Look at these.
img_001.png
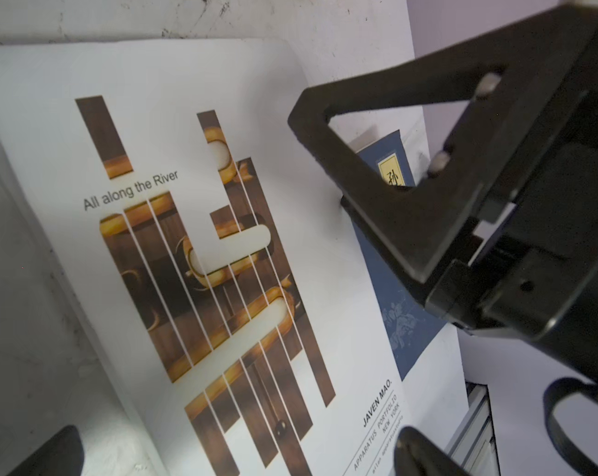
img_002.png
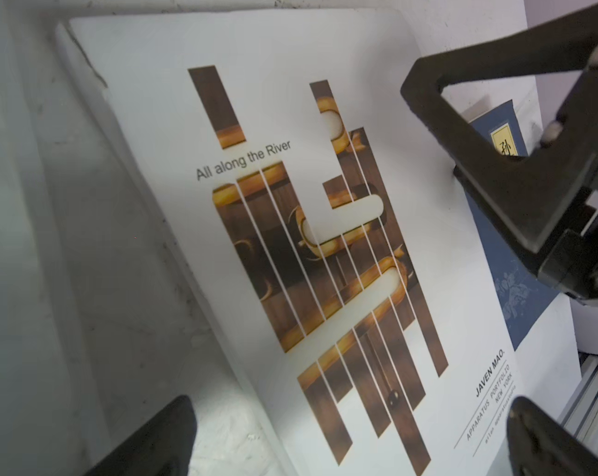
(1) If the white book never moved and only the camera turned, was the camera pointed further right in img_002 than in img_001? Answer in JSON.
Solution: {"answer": "no"}
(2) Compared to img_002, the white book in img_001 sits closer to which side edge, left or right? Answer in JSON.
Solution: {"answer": "left"}
